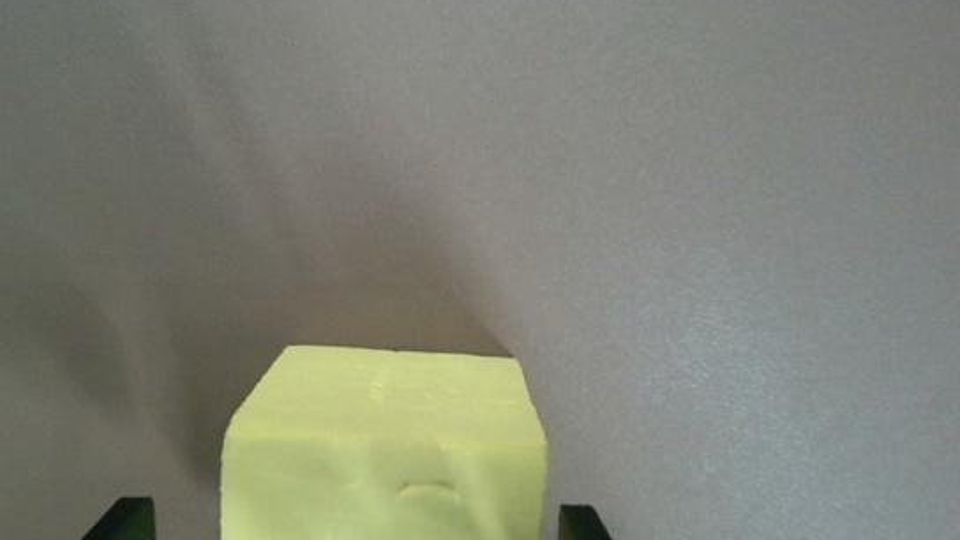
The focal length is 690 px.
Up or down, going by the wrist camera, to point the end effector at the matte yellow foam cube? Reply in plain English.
To face the matte yellow foam cube head-on, the arm should shift in its camera frame up.

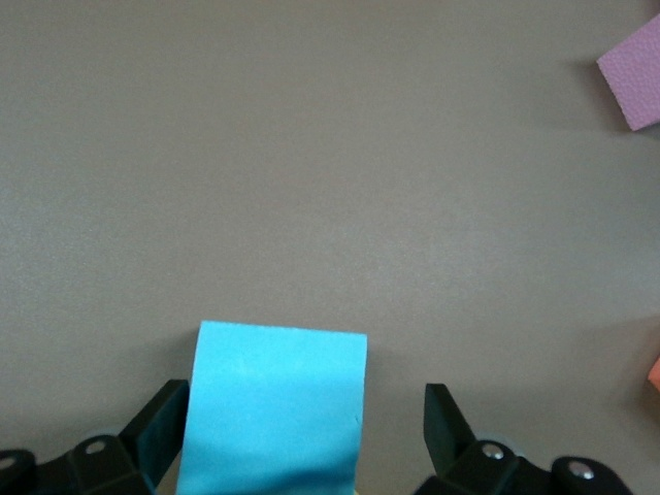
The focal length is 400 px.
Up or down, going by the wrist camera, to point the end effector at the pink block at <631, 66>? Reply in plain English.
To face the pink block at <631, 66> head-on, the arm should shift in its camera frame up.

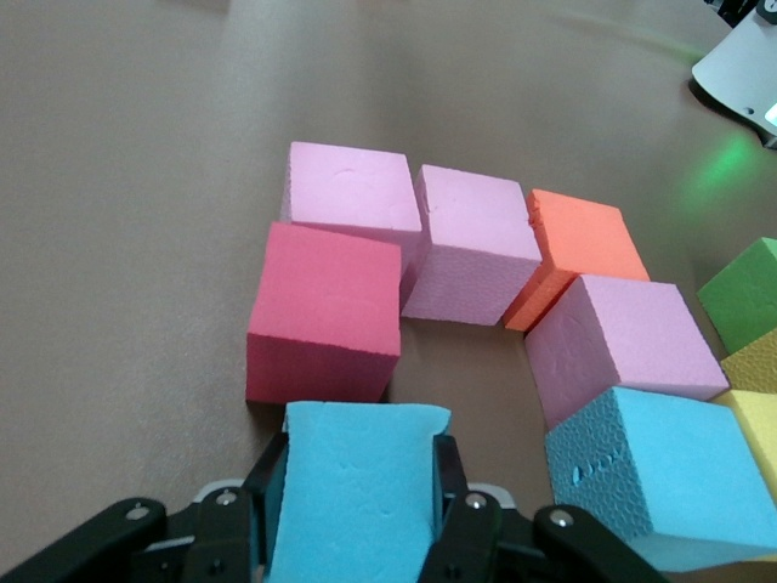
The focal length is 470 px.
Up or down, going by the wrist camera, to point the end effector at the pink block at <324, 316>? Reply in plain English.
To face the pink block at <324, 316> head-on, the arm should shift in its camera frame up.

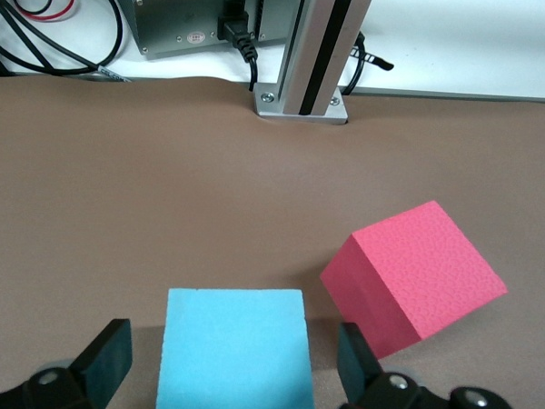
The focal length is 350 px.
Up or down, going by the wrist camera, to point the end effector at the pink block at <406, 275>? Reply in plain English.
To face the pink block at <406, 275> head-on, the arm should shift in its camera frame up.

